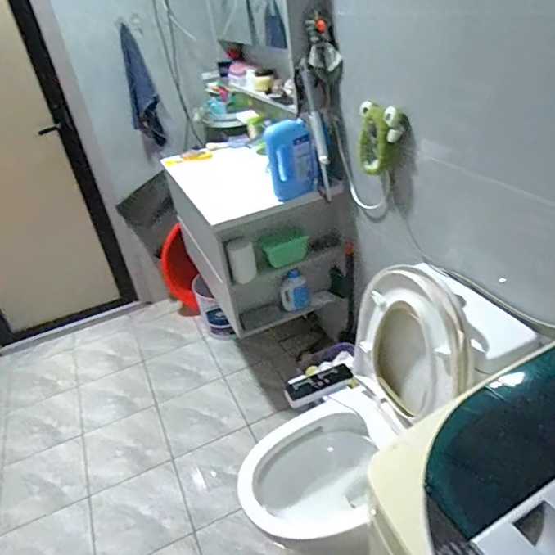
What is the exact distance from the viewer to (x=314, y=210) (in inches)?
58.42

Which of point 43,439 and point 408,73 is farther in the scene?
point 43,439

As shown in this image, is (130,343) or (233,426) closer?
(233,426)

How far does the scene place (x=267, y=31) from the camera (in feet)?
6.231

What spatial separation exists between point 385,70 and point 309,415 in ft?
3.112

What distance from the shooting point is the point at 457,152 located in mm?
1072

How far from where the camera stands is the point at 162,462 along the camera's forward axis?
1634mm

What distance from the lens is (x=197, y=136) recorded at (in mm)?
1992

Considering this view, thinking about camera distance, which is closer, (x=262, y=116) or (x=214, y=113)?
(x=262, y=116)

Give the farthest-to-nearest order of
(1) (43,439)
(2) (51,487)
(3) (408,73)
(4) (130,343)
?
(4) (130,343), (1) (43,439), (2) (51,487), (3) (408,73)

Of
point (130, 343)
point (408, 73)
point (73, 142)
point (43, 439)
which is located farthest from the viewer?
point (130, 343)

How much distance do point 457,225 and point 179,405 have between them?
1.285 metres

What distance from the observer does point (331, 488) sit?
1233 mm

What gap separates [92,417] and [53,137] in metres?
1.159

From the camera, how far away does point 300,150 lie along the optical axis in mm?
1366

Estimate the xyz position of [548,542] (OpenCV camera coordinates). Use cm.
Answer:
(29.8, 29.1, 50.5)

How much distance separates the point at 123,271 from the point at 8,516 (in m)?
1.181

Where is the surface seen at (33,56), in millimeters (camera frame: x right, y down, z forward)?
(-893, -809, 1680)

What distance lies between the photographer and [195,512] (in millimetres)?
1458

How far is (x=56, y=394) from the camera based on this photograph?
1938 millimetres

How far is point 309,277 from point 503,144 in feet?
2.643

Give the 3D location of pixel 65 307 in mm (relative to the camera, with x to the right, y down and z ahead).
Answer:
(-1094, 154, 2366)

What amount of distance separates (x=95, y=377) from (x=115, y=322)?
33.3cm
